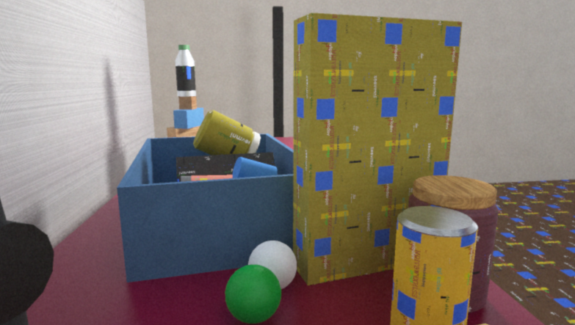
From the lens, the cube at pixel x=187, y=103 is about 105 centimetres away.
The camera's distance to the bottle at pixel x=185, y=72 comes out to 103 centimetres.
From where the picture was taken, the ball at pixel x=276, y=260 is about 41 centimetres away.
